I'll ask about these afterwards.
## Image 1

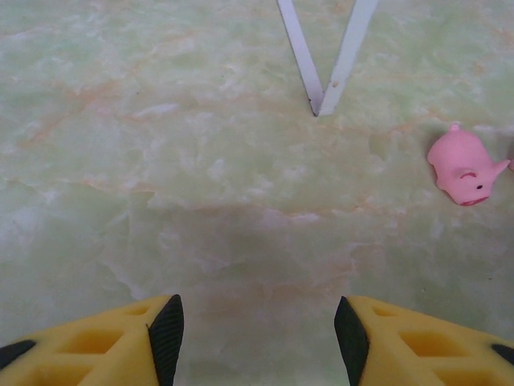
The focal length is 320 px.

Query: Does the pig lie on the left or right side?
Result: right
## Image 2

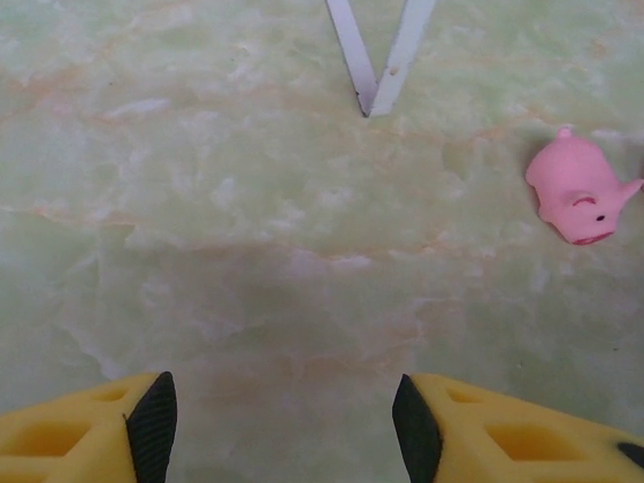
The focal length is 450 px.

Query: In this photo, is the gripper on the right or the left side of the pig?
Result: left
